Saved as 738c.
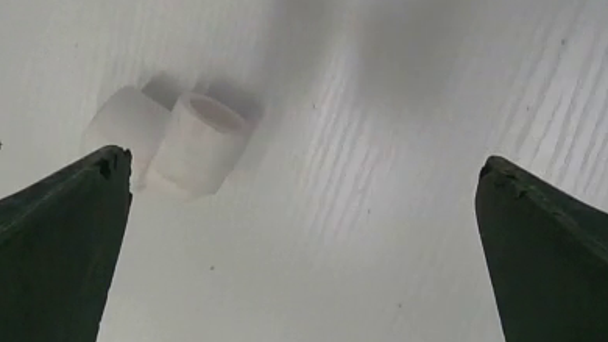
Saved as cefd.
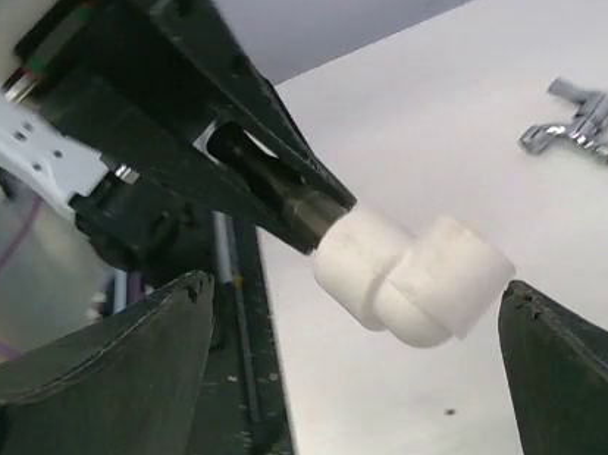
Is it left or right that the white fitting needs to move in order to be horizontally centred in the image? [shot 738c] Right.
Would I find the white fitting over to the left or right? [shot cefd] Right.
